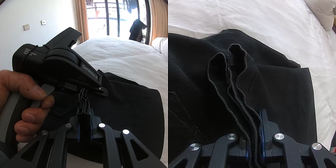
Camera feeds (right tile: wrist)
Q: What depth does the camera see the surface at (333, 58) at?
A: The surface at (333, 58) sits about 87.9 cm away.
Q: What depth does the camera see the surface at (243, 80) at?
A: The surface at (243, 80) sits about 12.1 cm away.
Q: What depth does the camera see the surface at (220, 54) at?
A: The surface at (220, 54) sits about 13.2 cm away.
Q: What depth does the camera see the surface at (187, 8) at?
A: The surface at (187, 8) sits about 15.0 cm away.
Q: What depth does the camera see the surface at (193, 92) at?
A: The surface at (193, 92) sits about 11.2 cm away.
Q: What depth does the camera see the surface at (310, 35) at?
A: The surface at (310, 35) sits about 53.2 cm away.
